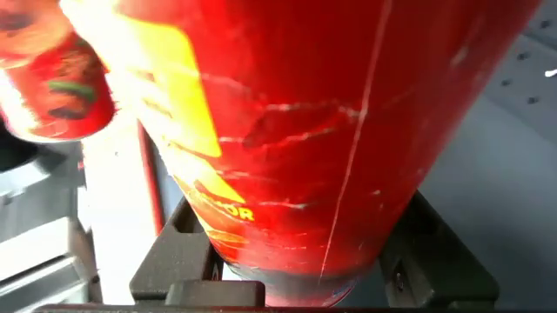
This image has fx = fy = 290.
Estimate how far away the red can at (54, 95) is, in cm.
18.1
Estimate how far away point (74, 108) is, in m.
0.189
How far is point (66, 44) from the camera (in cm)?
16.8
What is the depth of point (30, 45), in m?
0.160
